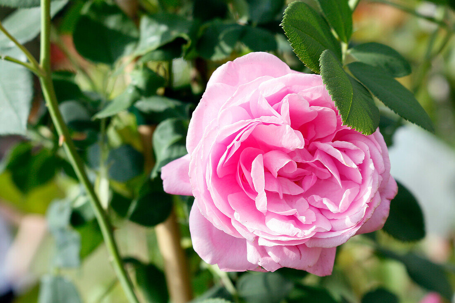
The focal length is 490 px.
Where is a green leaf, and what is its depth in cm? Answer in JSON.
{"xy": [391, 94], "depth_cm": 19.4}
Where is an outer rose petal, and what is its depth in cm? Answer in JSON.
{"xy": [249, 69], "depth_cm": 18.1}
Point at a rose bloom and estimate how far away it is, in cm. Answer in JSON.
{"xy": [276, 170], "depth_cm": 18.6}
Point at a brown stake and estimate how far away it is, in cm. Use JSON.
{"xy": [169, 237], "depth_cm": 30.4}
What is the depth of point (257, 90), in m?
0.176
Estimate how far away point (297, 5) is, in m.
0.182
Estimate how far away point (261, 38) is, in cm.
23.3
